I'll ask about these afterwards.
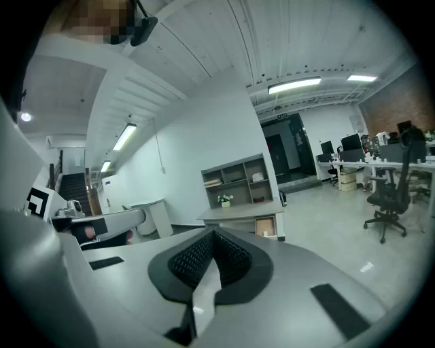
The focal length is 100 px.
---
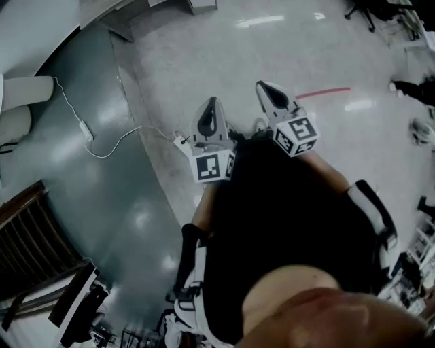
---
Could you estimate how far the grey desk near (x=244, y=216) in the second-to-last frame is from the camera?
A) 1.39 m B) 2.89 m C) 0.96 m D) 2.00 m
C
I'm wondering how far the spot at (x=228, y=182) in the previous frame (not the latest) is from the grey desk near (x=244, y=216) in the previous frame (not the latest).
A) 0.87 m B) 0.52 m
B
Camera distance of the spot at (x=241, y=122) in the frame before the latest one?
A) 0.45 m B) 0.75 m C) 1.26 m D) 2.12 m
C
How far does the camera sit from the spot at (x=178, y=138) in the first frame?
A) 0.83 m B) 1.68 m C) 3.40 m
B
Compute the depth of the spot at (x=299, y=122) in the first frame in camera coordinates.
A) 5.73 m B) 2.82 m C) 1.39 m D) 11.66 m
B
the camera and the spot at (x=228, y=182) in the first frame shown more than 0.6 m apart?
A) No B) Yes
B
